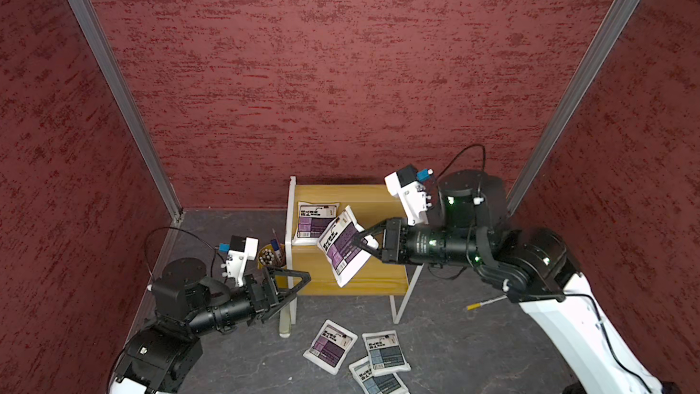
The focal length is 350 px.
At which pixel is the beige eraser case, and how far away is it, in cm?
(285, 315), 92.8 cm
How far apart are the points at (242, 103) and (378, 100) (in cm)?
37.8
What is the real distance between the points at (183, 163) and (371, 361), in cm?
83.9
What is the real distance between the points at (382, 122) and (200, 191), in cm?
65.6
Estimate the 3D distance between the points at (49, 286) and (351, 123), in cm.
82.4
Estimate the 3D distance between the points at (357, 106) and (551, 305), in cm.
75.1
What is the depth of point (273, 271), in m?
0.528
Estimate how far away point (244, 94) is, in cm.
93.5
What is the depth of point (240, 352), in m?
0.912
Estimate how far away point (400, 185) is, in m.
0.515
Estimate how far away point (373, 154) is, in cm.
109.1
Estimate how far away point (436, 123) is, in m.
0.997
